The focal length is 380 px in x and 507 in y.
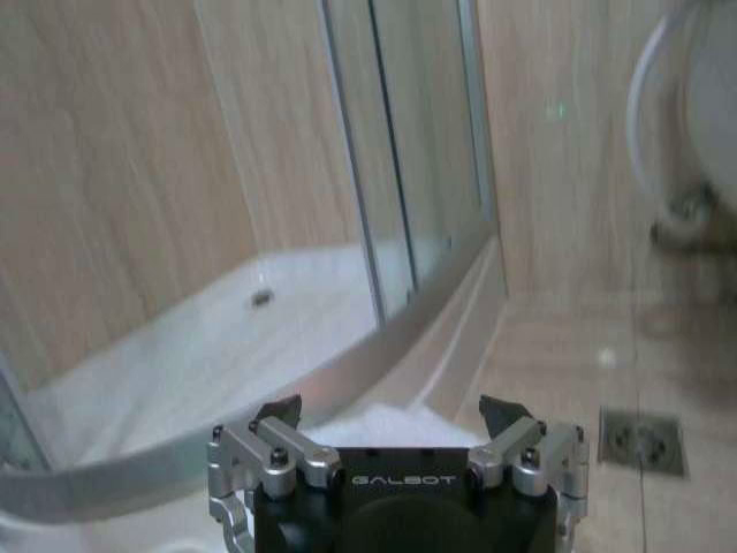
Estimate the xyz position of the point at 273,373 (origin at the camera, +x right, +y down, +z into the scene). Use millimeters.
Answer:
(-200, 141, 770)

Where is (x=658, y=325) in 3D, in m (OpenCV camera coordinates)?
(0.559, 0.063, 0.721)

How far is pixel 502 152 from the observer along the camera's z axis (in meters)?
0.861

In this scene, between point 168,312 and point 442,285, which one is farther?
point 168,312

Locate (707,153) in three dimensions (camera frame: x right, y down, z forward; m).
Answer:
(0.476, -0.136, 0.525)

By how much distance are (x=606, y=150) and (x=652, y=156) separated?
78 millimetres

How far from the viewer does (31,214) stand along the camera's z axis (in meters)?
0.845

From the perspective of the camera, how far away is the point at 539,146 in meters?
0.816

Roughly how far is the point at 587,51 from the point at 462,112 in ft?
0.841

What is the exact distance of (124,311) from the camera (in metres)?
1.005

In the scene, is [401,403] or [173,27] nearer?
[401,403]

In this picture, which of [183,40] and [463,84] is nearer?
[463,84]

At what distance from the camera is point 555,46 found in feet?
2.457

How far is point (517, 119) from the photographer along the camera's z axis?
2.703ft

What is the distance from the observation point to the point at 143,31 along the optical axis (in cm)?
105.8

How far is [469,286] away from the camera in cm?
75.0

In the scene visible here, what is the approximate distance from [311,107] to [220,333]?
0.541 metres

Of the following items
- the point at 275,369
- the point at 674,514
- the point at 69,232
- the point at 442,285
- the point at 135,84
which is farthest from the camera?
the point at 135,84

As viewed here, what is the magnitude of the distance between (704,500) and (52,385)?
3.933 feet

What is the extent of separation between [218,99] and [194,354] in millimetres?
660

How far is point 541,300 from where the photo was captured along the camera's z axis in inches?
35.08

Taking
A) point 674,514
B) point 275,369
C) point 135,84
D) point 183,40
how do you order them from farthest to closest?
point 183,40 → point 135,84 → point 275,369 → point 674,514

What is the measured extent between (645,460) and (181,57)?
1.352 meters
